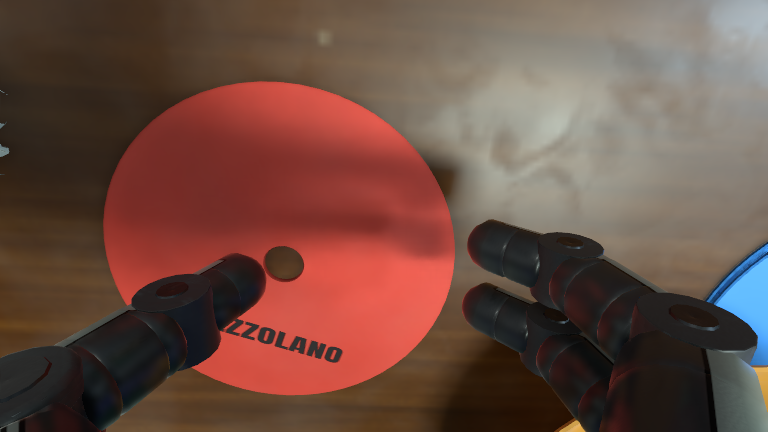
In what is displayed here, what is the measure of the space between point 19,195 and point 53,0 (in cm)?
7.7

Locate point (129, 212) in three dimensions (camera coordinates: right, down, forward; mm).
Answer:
(-104, -1, 152)

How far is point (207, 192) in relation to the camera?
15.0cm

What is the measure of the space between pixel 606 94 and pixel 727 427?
0.13 m

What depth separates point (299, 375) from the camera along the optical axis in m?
0.18

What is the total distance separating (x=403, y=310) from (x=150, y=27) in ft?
0.49

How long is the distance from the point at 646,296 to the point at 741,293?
15.1cm

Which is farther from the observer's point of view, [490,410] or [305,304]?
[490,410]

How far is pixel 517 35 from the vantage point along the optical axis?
13.5 cm

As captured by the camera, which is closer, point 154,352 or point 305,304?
point 154,352

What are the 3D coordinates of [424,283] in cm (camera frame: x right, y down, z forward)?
(1.8, 3.0, 16.8)

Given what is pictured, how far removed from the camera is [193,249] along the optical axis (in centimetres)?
15.8

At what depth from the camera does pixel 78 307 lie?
0.17 m

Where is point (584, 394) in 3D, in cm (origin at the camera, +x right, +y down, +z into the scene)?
(4.7, 4.1, 8.6)

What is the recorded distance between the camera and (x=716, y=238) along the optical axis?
0.546 feet

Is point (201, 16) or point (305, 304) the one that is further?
point (305, 304)

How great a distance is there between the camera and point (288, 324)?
17.3 cm

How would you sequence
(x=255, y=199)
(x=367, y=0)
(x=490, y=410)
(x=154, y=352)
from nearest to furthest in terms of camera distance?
(x=154, y=352) → (x=367, y=0) → (x=255, y=199) → (x=490, y=410)

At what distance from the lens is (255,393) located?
190 mm

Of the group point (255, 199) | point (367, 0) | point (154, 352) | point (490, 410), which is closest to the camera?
point (154, 352)

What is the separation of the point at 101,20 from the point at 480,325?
0.17 m

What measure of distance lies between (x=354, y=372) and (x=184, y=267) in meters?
0.09

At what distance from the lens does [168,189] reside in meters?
0.15
